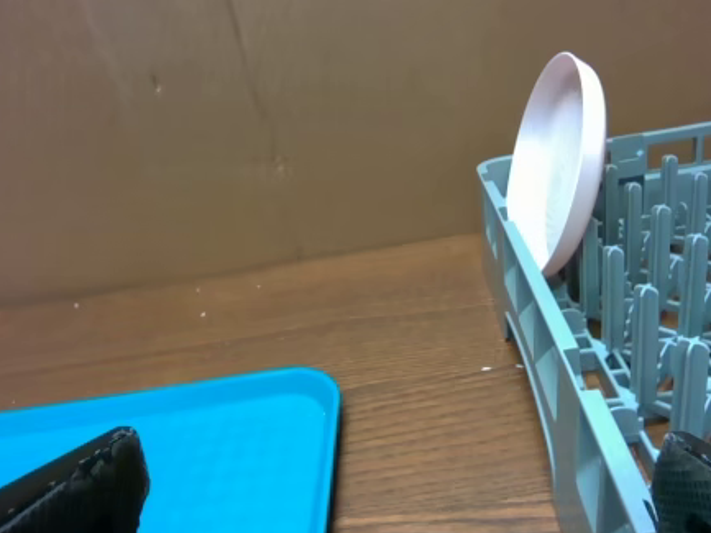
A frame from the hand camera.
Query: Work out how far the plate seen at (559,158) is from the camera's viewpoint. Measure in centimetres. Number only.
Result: 44.9
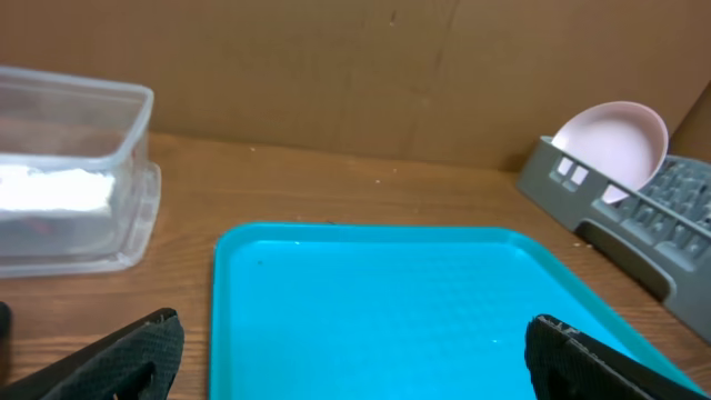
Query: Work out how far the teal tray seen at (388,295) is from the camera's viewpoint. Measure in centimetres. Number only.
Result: 35.4
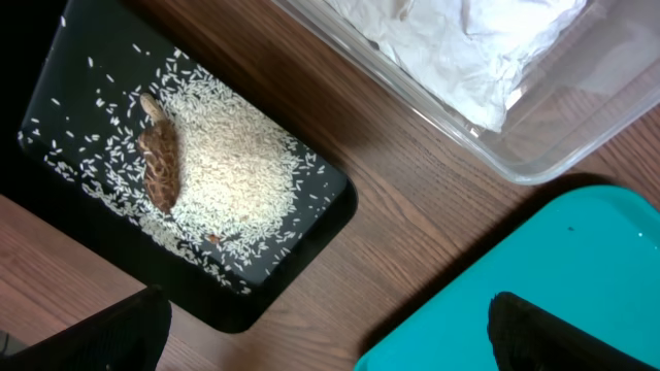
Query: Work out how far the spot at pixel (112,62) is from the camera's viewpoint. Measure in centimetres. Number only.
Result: 25.3
